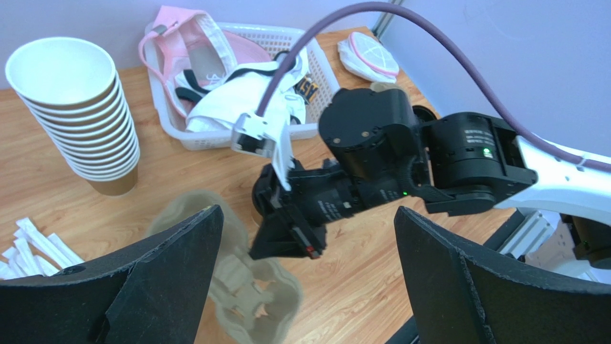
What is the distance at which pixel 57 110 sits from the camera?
298mm

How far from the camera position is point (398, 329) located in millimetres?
564

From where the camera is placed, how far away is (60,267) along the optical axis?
430 mm

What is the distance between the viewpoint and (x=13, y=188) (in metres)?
0.46

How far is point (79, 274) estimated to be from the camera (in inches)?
2.68

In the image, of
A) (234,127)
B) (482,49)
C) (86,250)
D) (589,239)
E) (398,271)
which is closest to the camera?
(234,127)

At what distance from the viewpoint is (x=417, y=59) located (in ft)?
3.16

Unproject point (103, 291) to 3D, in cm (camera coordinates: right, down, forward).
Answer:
(-4.3, 2.4, 6.4)

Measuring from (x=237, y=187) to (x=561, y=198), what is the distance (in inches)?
18.71

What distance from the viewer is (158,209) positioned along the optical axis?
20.34 inches

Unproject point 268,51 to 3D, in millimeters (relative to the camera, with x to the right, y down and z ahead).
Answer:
(-94, -277, 697)

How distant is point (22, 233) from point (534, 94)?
104.0cm

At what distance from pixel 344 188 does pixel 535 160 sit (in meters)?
0.17

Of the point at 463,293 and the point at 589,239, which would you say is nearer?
the point at 463,293

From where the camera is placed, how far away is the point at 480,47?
800 millimetres

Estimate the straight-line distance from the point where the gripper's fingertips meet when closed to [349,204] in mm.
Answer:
150

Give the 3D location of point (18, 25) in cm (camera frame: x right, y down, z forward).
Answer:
(-43.1, -22.2, 45.6)

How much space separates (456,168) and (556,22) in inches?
26.53

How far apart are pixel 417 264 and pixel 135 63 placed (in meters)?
0.69

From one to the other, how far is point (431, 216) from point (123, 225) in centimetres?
61.8

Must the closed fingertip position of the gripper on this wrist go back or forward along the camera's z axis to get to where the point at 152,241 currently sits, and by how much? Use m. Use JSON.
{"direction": "back", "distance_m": 0.053}

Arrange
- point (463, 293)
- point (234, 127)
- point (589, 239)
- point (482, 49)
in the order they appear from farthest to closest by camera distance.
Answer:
point (482, 49), point (589, 239), point (234, 127), point (463, 293)

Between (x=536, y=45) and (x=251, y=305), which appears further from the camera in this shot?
(x=536, y=45)

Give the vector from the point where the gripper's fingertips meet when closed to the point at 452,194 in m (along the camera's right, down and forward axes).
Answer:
(0.118, -0.003, 0.104)

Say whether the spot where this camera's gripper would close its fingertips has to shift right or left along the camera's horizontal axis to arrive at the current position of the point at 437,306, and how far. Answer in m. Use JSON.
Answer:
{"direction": "right", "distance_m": 0.042}

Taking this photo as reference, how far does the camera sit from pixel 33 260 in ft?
1.36

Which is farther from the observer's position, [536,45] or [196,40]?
[536,45]
